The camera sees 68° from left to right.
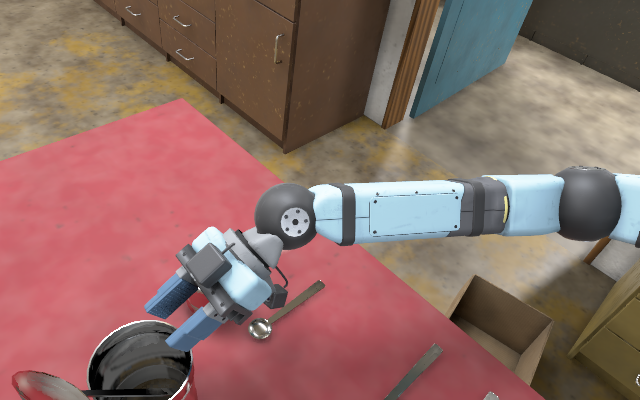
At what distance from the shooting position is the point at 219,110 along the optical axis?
2.50 metres

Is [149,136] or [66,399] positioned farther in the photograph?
[149,136]

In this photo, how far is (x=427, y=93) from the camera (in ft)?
8.57

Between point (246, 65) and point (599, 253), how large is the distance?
5.757ft

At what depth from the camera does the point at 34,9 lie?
9.840 feet

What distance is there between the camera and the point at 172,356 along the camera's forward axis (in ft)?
2.05

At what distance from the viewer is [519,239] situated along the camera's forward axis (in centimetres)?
211.8

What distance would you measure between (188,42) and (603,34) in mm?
2828

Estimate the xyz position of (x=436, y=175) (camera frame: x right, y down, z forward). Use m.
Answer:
(0.580, -0.122, 2.360)

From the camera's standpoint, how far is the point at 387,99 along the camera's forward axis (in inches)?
97.72

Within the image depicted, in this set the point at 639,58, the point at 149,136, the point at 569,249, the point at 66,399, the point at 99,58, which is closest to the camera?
the point at 66,399

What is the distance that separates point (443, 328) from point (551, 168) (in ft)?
6.75

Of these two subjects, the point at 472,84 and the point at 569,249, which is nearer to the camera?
the point at 569,249

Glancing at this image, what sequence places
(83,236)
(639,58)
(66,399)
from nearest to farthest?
(66,399)
(83,236)
(639,58)

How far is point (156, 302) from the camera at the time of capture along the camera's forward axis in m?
0.52

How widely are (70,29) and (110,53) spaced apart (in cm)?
37.8

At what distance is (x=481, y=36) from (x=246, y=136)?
1.47 metres

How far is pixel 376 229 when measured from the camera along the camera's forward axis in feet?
1.78

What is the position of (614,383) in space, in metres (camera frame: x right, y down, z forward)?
(1.021, 0.636, 1.643)

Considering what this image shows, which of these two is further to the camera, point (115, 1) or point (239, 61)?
point (115, 1)

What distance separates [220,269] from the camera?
49.1 centimetres

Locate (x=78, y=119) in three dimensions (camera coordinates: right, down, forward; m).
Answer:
(-1.169, -0.390, 2.295)

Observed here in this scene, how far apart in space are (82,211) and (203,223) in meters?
0.22
